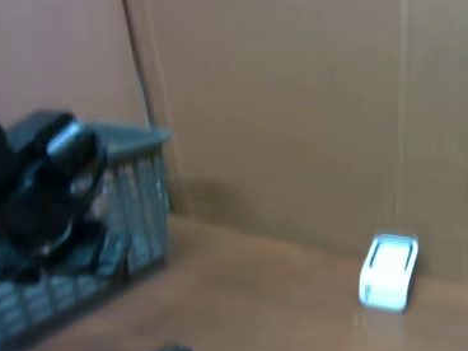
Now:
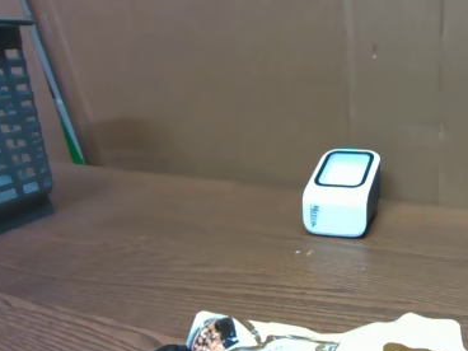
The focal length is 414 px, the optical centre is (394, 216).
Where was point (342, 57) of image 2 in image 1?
[393, 168]
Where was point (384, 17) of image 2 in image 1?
[427, 145]
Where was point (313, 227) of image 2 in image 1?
[366, 301]
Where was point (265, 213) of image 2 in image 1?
[326, 280]
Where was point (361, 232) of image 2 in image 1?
[402, 309]
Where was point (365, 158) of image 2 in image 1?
[407, 246]
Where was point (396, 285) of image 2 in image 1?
out of view
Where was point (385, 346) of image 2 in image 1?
out of view
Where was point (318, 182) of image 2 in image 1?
[371, 265]
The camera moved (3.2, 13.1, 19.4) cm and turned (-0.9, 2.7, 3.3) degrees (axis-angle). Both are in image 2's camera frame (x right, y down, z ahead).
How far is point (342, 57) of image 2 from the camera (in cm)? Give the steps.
Match in image 1: (393, 168)
Lens distortion: small
With the camera's turn undone = (393, 168) rotated by (0.9, -2.7, -3.3) degrees = (371, 162)
Shift in y = 162 - 57 = 105 px
Pixels from centre = 162 - 216 = -54 px
Depth = (focal length × move down - pixels from centre × move ahead) / shift = (414 × 13.1 - (-54) × 19.4) / 105 = (5423.4 - (-1047.6)) / 105 = 6471 / 105 = 61.6 cm
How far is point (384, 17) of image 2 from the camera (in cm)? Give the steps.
Match in image 1: (427, 145)
Lens distortion: small
With the camera's turn undone = (427, 145) rotated by (0.9, -2.7, -3.3) degrees = (403, 137)
Shift in y = 137 - 17 = 120 px
Pixels from centre = 137 - 216 = -79 px
Depth = (focal length × move down - pixels from centre × move ahead) / shift = (414 × 13.1 - (-79) × 19.4) / 120 = (5423.4 - (-1532.6)) / 120 = 6956 / 120 = 58.0 cm
